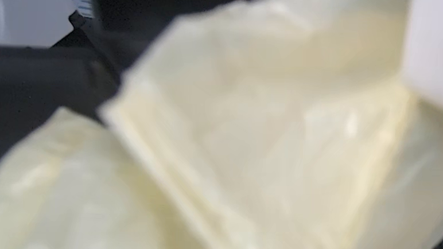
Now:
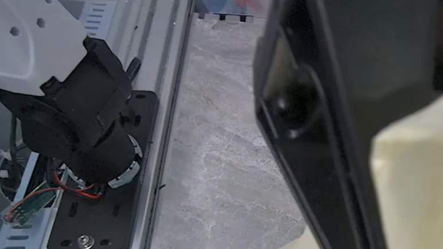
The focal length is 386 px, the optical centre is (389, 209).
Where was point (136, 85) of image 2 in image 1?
hidden
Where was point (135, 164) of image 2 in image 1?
hidden
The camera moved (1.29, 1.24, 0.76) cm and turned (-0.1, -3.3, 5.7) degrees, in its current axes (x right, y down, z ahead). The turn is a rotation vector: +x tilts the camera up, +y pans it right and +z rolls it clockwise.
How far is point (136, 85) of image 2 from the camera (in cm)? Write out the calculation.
Same point in image 1: hidden, so can't triangulate
Depth ≈ 48.8 cm
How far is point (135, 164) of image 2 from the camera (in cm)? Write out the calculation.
Same point in image 1: hidden, so can't triangulate
Depth ≈ 42.5 cm
